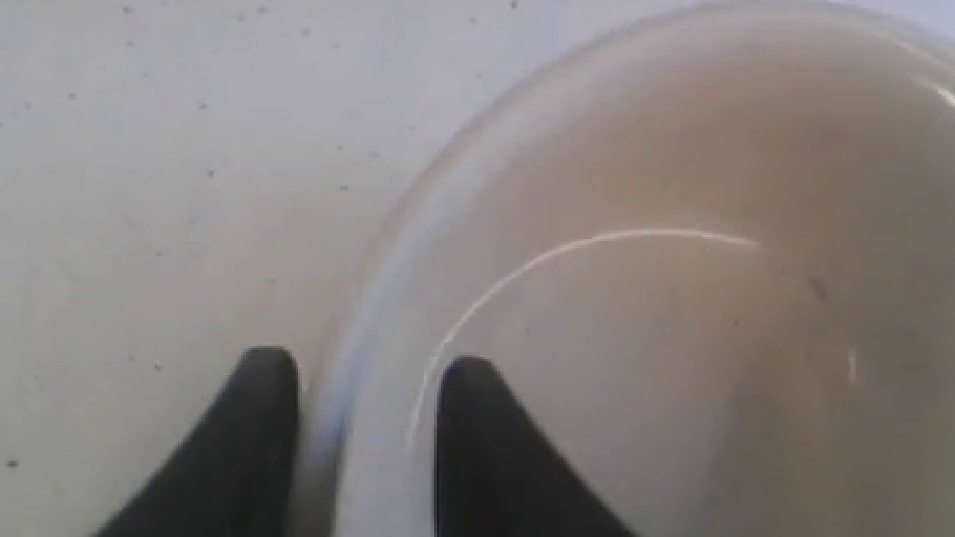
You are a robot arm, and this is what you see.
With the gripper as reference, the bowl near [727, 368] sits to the right.
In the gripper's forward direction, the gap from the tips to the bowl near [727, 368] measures 0.042m.
